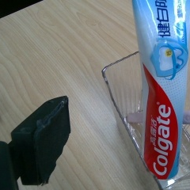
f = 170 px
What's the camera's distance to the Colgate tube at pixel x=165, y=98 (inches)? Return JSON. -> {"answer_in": 4.9}
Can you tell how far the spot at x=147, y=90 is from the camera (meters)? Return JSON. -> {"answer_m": 0.138}
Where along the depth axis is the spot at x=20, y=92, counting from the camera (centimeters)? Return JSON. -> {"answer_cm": 29.1}
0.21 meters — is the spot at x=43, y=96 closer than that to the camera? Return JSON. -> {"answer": false}
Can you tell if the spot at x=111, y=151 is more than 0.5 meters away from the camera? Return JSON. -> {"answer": false}
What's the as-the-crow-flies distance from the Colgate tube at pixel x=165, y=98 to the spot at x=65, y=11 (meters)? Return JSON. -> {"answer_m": 0.356}
